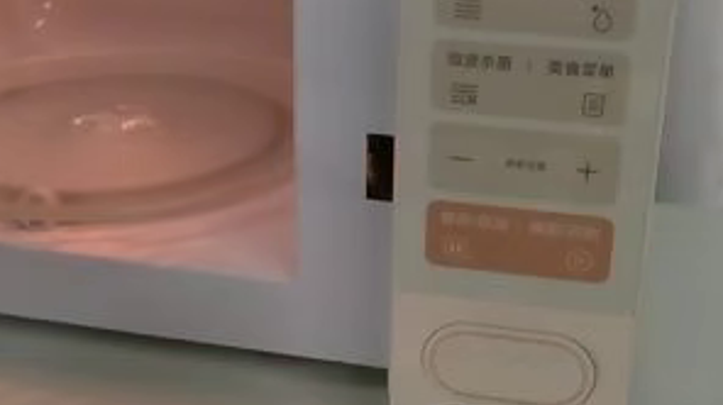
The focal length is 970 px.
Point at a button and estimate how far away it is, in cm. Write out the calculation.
Position in the image: (543, 369)
Endpoints: (424, 355), (594, 376)
Apparent size = √((594 − 424)² + (376 − 355)²) = 171 px
Real size ≈ 5.6 cm
Depth = focal length × real size / apparent size = 970 × 5.6 / 171 = 31.8 cm
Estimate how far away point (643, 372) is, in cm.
38.8
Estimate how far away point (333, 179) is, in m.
0.312
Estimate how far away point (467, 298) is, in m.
0.314
